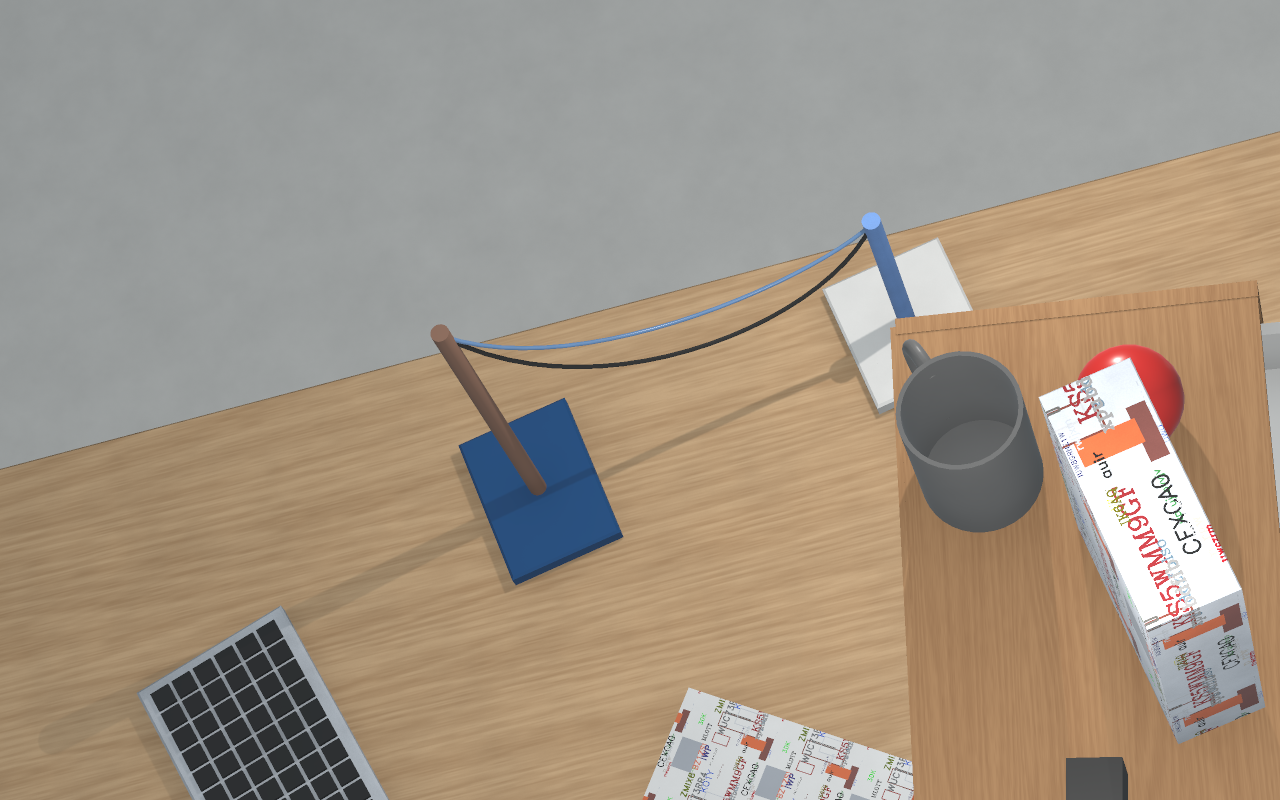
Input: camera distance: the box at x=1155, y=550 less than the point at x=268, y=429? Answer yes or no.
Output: yes
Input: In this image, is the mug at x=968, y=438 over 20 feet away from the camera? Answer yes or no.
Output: no
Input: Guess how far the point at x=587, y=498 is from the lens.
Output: About 9.6 feet from the camera.
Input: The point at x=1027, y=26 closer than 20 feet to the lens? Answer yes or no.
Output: yes
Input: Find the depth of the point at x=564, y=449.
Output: 9.6 feet from the camera.
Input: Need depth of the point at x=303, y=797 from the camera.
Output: Approximately 9.4 feet.
